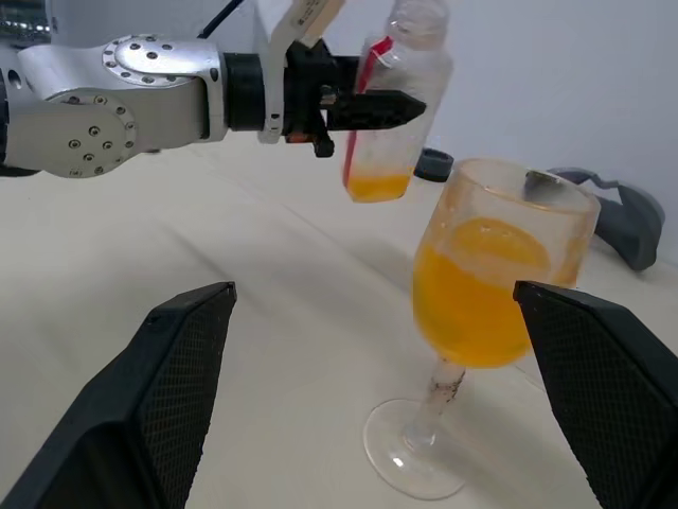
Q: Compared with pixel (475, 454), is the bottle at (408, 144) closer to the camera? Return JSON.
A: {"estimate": false}
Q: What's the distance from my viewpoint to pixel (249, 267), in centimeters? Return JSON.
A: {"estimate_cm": 37.7}
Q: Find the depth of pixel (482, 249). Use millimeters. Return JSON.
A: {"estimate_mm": 166}
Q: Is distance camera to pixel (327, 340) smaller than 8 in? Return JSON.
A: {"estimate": false}
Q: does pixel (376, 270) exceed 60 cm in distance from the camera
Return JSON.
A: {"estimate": false}
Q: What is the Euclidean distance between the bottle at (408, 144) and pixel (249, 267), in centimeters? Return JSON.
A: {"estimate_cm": 17.5}
